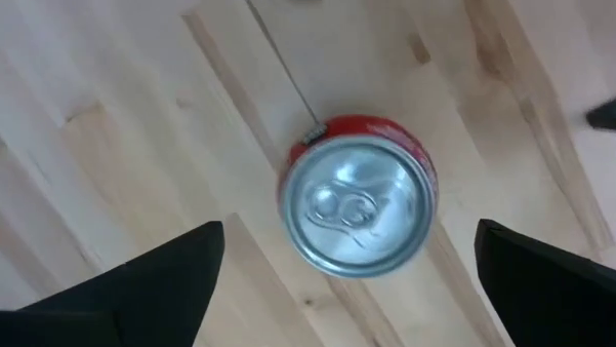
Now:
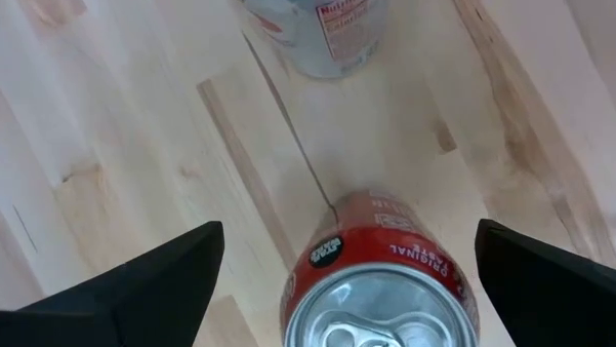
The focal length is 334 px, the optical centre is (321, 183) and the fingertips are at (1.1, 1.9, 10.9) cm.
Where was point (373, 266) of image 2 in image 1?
[354, 139]
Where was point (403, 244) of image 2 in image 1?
[378, 124]
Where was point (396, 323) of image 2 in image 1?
[370, 186]
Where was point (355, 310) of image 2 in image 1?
[337, 177]
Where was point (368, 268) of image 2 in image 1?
[349, 142]
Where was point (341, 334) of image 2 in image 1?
[327, 196]
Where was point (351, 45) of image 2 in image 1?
out of view
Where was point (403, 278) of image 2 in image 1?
[377, 150]
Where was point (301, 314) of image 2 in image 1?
[296, 181]
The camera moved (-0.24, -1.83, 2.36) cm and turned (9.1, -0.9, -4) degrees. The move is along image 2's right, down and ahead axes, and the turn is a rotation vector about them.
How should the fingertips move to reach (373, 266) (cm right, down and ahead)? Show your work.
Same point in image 1: (354, 139)
Lens distortion: small
Corrected for the turn = (354, 139) rotated by (-9.1, 0.9, 4) degrees = (360, 195)
Shift in y = 195 - 266 = -71 px
Pixels from centre = 195 - 183 = 12 px
Depth = (focal length * move down - pixels from centre * move ahead) / shift = (334 * (-1.83) - 12 * 2.36) / (-71) = (-611.22 - 28.32) / (-71) = -639.54 / (-71) = 9.0 cm
Right of the camera = (x - centre x) * depth / focal length = (373 - 321) * 9.0 / 334 = 1.4 cm
Down from the camera = (y - centre y) * depth / focal length = (266 - 183) * 9.0 / 334 = 2.2 cm
Offset = (right, down, depth) - fingertips = (1.4, 2.2, 9.0) - (1.1, 1.9, 10.9) = (0.3, 0.3, -1.9) cm
Between the fingers? yes
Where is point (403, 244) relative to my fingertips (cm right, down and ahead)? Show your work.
Same point in image 1: (378, 124)
Lens distortion: small
Corrected for the turn = (378, 124) rotated by (-9.1, 0.9, 4) degrees = (385, 182)
Shift in y = 182 - 244 = -62 px
Pixels from centre = 182 - 183 = -1 px
Depth = (focal length * move down - pixels from centre * move ahead) / shift = (334 * (-1.83) - (-1) * 2.36) / (-62) = (-611.22 - (-2.36)) / (-62) = -608.86 / (-62) = 9.8 cm
Right of the camera = (x - centre x) * depth / focal length = (403 - 321) * 9.8 / 334 = 2.4 cm
Down from the camera = (y - centre y) * depth / focal length = (244 - 183) * 9.8 / 334 = 1.8 cm
Offset = (right, down, depth) - fingertips = (2.4, 1.8, 9.8) - (1.1, 1.9, 10.9) = (1.3, -0.1, -1.1) cm
Between the fingers? yes
